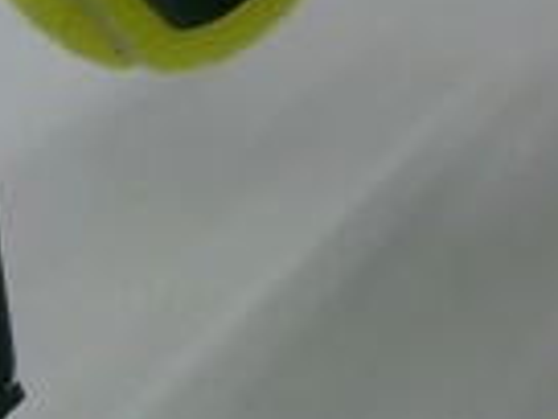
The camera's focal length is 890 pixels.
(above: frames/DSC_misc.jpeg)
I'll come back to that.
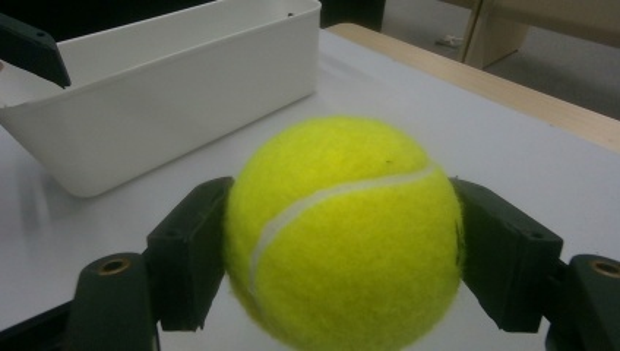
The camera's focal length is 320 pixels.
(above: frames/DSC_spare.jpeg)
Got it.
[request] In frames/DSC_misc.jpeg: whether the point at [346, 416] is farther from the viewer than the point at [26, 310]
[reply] No.
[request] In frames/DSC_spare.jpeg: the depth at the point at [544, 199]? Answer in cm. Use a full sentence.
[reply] The point at [544, 199] lies at roughly 25.1 cm from the camera.
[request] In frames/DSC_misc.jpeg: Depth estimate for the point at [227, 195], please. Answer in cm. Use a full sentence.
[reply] From the look of it, the point at [227, 195] is 30.9 cm from the camera.
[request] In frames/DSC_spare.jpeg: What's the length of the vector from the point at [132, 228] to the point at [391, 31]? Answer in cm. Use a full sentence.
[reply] distance from the point at [132, 228] to the point at [391, 31] is roughly 232.4 cm
